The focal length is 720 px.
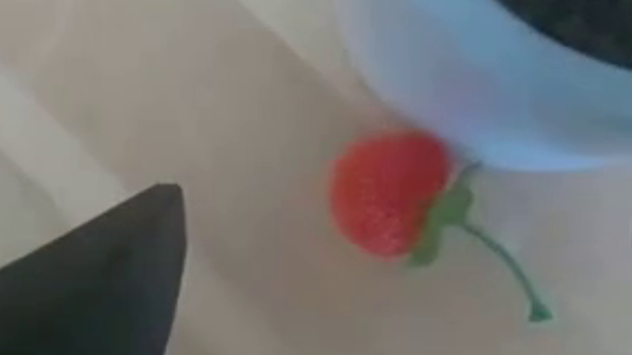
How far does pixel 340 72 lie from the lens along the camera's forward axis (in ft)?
0.55

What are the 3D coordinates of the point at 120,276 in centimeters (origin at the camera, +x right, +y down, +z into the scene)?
(-2.2, 1.1, 8.6)

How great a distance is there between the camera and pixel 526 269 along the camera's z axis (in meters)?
0.16

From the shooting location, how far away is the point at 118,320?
8.6cm

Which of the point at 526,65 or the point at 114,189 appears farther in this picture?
the point at 114,189

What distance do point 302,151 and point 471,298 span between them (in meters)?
0.05

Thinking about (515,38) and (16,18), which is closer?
(515,38)

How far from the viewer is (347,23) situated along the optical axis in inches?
6.39

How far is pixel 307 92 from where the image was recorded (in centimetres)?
16.7

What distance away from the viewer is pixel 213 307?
163 mm

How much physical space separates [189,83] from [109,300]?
3.58 inches

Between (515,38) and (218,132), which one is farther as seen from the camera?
(218,132)

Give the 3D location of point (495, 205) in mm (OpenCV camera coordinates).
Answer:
(41, 6, 165)

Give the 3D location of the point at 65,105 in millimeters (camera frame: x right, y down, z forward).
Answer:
(-56, -17, 167)

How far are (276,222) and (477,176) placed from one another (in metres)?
0.05

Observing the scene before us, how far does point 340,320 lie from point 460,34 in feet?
0.29

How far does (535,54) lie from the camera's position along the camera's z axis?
9.0cm

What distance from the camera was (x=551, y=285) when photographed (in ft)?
0.54

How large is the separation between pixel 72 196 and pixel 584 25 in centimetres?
11.7

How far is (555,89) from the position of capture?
90mm
